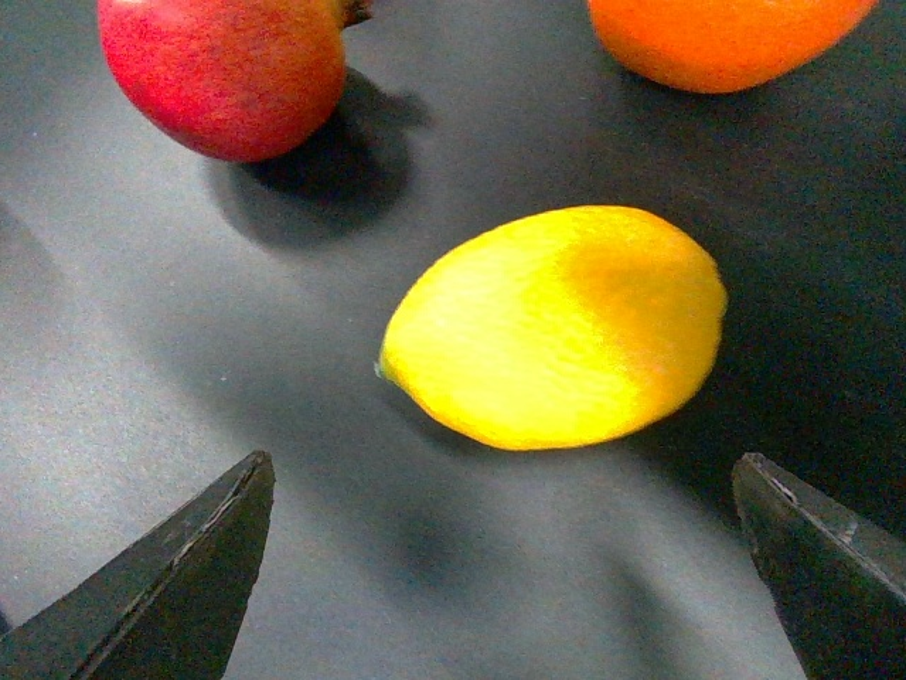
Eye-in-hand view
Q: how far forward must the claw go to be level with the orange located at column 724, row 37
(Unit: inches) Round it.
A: 4 inches
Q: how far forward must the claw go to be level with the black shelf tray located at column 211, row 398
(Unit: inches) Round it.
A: 3 inches
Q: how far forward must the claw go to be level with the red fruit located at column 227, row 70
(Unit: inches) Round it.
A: 4 inches
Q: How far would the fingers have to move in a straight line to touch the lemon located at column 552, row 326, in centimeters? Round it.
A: 4 centimeters
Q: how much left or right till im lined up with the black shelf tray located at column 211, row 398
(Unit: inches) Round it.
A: Left: 3 inches
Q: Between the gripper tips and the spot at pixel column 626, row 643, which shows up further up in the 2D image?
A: The gripper tips
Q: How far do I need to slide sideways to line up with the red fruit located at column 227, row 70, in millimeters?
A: Left: 74 millimeters
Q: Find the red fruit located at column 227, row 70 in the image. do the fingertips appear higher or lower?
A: Lower
